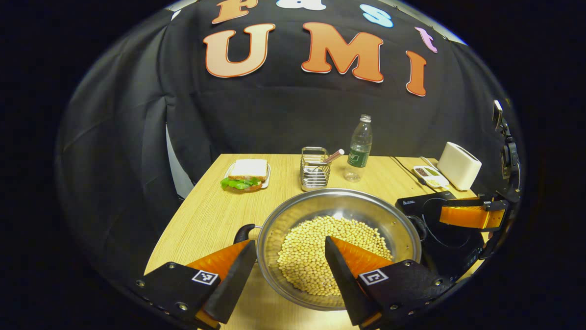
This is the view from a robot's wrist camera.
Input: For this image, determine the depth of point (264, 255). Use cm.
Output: 19.0 centimeters.
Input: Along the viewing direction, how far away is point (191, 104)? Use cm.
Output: 53.8 centimeters.
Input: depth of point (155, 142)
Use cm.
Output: 47.8 centimeters.
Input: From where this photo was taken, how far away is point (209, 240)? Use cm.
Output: 25.0 centimeters.
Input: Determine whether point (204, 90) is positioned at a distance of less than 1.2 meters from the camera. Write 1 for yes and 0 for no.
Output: 1
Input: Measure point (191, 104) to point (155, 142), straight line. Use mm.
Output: 254 millimeters.
